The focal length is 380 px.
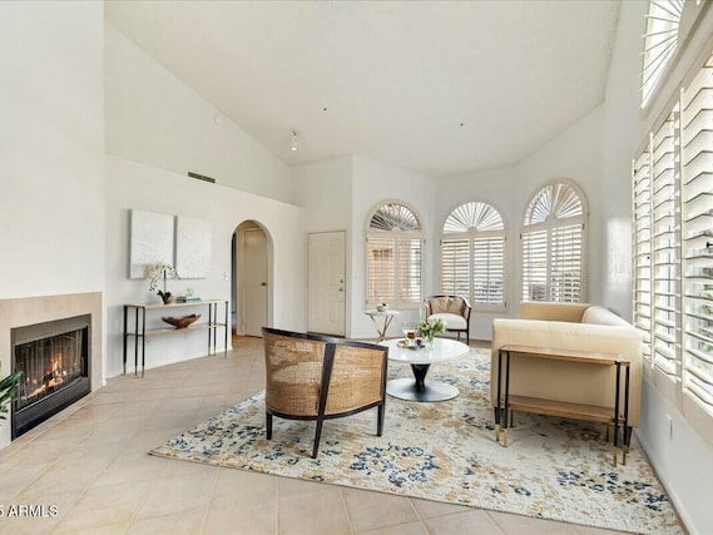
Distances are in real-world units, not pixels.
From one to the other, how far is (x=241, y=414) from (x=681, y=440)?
2.99m

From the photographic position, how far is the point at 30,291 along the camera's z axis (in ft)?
9.84

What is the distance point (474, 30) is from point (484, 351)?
167 inches

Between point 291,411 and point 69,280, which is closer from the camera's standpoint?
point 291,411

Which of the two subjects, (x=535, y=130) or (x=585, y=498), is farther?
(x=535, y=130)

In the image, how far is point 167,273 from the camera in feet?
16.2

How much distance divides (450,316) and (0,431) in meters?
5.17

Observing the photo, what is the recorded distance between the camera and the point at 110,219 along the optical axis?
443 cm

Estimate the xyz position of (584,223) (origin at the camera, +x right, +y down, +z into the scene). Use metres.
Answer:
(3.06, -0.59, 4.96)

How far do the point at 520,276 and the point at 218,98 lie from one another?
559 cm

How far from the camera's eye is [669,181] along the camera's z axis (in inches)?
85.8

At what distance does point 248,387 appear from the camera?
3998mm

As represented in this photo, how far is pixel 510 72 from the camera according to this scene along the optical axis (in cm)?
428

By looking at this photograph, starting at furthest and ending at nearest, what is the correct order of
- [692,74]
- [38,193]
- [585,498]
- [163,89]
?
[163,89]
[38,193]
[585,498]
[692,74]

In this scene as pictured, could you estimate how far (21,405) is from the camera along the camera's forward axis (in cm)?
288

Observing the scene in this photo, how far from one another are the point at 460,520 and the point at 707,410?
3.92 feet

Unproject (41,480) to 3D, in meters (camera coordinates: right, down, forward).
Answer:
(-1.82, 1.23, 2.25)

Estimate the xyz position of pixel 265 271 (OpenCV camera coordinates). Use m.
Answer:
(-1.63, 0.07, 6.83)

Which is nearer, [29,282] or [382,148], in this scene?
[29,282]

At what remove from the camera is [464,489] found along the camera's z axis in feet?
6.91

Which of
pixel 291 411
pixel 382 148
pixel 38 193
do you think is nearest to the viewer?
pixel 291 411

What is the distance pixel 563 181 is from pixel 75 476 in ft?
19.9

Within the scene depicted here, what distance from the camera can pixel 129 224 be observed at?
180 inches
